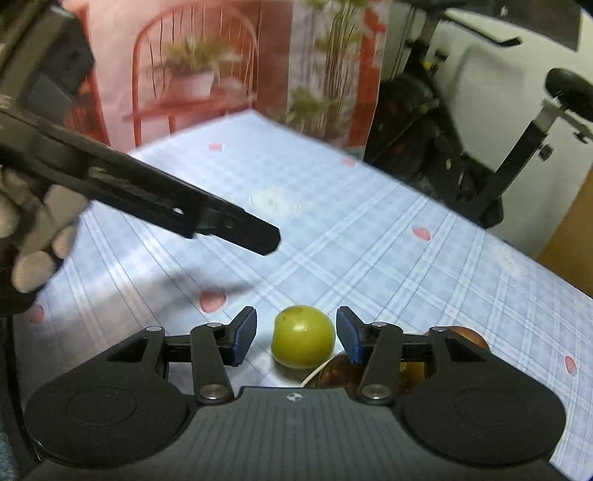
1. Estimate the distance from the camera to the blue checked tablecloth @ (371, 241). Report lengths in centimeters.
approximately 29.5 cm
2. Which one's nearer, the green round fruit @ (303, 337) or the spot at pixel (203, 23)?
the green round fruit @ (303, 337)
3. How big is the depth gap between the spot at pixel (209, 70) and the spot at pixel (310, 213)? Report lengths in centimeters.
approximately 40.4 cm
